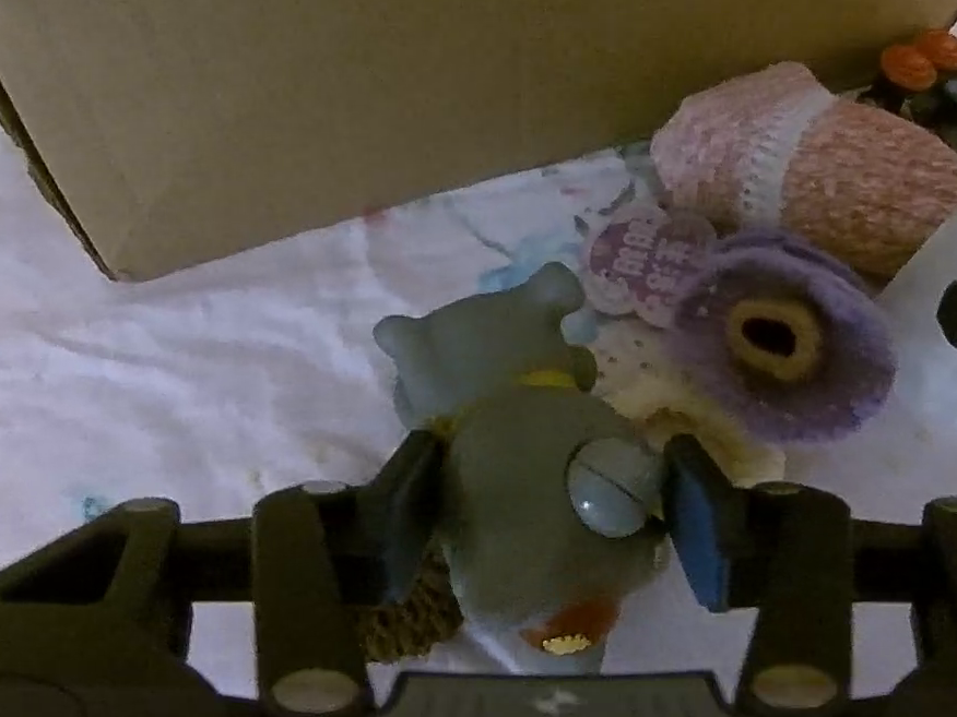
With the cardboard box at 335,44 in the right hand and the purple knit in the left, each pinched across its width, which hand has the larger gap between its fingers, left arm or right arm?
Right arm.
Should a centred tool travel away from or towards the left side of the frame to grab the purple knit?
Away from.
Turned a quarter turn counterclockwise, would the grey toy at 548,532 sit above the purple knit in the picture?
No.
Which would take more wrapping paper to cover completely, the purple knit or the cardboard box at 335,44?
The cardboard box.
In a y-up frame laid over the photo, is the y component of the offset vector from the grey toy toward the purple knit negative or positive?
Positive.
